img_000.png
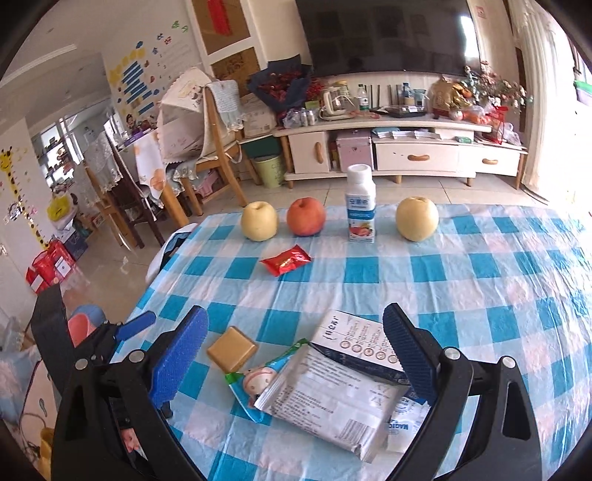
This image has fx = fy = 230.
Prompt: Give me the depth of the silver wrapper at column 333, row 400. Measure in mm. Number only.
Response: 196

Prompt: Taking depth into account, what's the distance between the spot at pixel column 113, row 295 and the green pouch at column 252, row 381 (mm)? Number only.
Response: 1617

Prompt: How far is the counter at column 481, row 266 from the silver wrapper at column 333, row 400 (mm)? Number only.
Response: 310

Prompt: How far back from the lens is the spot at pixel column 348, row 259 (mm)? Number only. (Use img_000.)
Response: 380

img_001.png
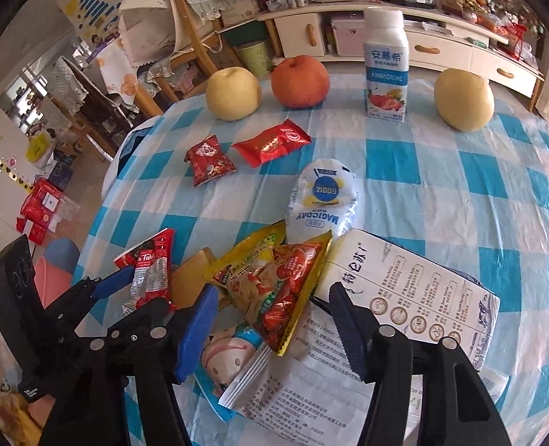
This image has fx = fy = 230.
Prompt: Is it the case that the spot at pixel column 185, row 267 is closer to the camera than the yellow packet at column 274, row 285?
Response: No.

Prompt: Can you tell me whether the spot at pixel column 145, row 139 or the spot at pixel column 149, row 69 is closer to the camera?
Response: spot at pixel column 145, row 139

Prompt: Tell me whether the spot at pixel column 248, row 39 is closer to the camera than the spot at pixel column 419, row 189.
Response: No.

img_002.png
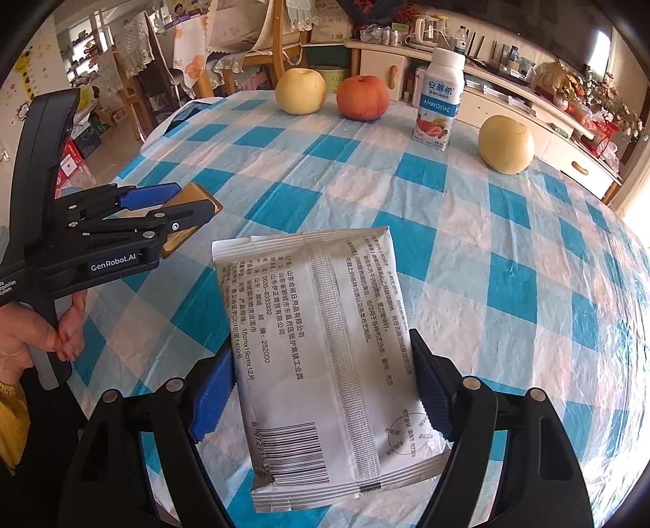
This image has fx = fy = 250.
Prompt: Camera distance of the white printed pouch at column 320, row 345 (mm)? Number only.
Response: 95

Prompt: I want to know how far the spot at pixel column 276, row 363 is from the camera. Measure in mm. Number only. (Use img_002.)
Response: 91

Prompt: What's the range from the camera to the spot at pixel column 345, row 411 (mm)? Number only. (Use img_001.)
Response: 94

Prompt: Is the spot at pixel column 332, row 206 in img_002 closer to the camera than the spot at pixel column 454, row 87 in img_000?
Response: Yes.

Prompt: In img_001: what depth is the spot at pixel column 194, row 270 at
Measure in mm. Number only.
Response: 195

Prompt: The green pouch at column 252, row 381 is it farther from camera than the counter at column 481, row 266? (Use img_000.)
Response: No.

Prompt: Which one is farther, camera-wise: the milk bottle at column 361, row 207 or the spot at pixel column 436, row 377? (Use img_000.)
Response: milk bottle at column 361, row 207

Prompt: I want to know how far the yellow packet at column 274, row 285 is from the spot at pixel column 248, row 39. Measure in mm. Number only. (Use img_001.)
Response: 1550

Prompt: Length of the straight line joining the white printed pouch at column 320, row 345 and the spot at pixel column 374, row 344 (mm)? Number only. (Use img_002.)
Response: 22

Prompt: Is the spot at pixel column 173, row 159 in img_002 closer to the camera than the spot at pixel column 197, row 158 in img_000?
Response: Yes.

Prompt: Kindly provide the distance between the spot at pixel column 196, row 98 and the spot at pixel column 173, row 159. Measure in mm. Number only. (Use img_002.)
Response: 1284

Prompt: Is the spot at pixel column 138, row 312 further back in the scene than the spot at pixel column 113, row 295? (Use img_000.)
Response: No.

